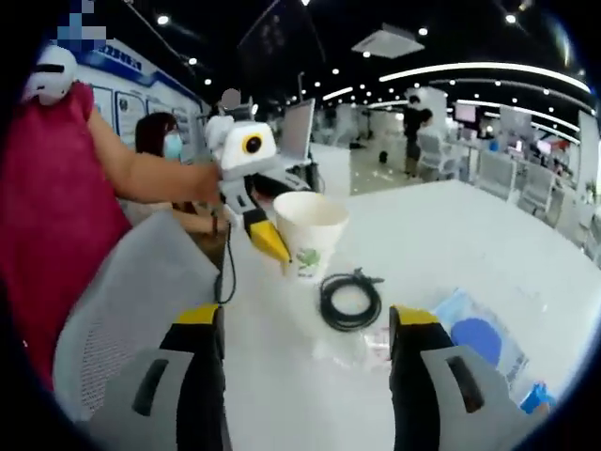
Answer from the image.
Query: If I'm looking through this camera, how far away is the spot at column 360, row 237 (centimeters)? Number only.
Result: 49.4
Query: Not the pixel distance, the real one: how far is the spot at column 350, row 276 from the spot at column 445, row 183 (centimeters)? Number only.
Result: 86.7
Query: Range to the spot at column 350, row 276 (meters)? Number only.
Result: 0.360
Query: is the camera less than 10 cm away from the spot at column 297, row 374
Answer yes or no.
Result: No.
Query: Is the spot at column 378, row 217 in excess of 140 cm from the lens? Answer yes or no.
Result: No.
